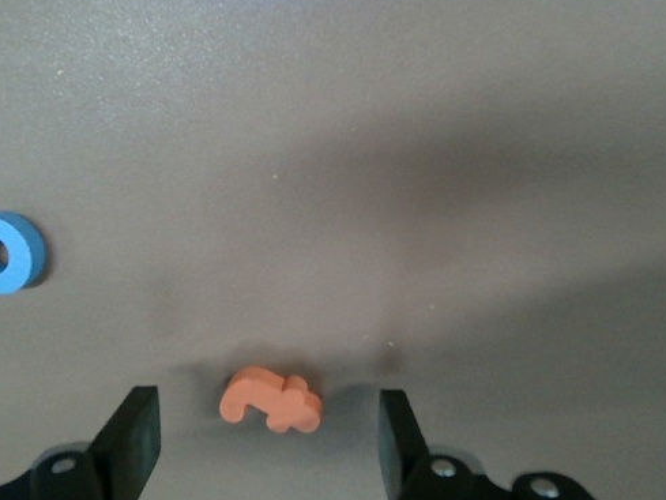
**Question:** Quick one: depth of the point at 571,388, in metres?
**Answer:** That's 0.163 metres.

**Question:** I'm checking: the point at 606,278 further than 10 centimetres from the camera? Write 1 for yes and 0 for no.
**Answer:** 1

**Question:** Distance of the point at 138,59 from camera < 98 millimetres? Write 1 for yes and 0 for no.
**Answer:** 0

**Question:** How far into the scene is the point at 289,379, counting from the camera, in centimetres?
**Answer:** That's 16.4 centimetres.

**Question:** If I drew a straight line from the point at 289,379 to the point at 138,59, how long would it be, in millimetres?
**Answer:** Somewhere around 104 millimetres.

